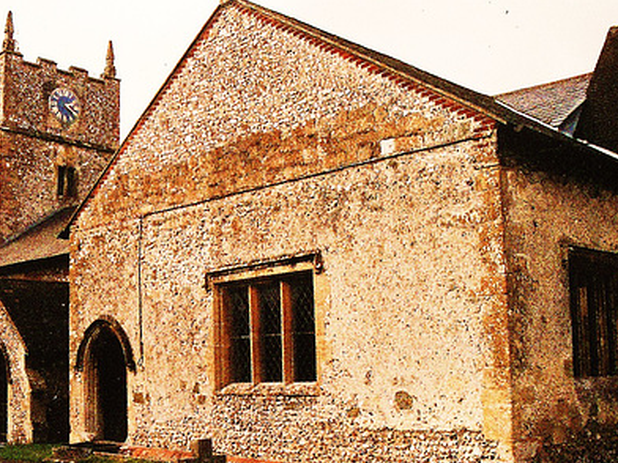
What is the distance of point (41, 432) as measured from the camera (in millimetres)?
17935

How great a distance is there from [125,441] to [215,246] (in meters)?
5.36

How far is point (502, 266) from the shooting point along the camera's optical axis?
33.3ft

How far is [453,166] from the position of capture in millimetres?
10884

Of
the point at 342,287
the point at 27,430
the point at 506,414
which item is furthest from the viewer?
the point at 27,430

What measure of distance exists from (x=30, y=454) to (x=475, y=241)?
11137 mm

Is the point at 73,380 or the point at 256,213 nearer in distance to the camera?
the point at 256,213

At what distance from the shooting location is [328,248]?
481 inches

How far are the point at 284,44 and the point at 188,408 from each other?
6951 mm

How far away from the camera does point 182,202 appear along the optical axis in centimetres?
1479

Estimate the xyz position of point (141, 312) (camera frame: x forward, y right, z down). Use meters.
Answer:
(15.22, -3.46, 1.67)

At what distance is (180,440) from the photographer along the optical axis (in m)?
14.0

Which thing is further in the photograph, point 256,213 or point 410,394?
point 256,213

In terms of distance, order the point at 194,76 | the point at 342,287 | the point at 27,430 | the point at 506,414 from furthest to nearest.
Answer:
the point at 27,430 > the point at 194,76 > the point at 342,287 > the point at 506,414

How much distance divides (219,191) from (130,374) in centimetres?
441

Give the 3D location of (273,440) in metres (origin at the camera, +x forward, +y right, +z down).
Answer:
(12.46, -0.60, 3.51)

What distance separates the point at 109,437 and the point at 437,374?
9.17 meters

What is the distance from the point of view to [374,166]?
11.8 meters

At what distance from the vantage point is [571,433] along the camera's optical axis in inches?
426

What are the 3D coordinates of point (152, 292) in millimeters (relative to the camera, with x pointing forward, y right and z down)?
(15089, -3199, 1236)

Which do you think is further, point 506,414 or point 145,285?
point 145,285

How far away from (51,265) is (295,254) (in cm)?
1228

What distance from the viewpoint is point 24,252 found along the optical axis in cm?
2546
